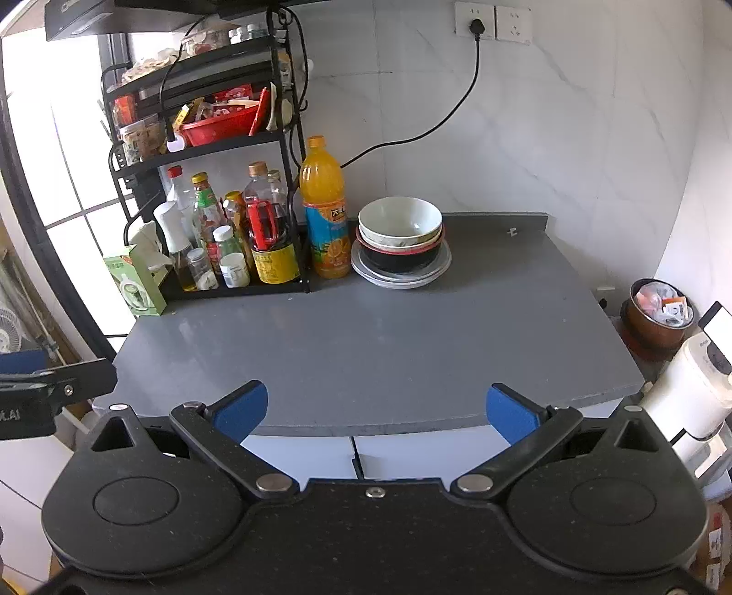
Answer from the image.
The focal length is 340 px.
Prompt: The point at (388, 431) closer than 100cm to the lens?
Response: yep

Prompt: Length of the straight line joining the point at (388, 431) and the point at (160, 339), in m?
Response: Straight line: 0.51m.

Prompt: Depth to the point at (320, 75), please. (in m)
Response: The depth is 0.61m.

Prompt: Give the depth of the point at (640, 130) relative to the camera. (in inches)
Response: About 25in.

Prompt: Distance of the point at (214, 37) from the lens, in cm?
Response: Roughly 44cm from the viewpoint.

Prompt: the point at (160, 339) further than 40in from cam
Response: nope

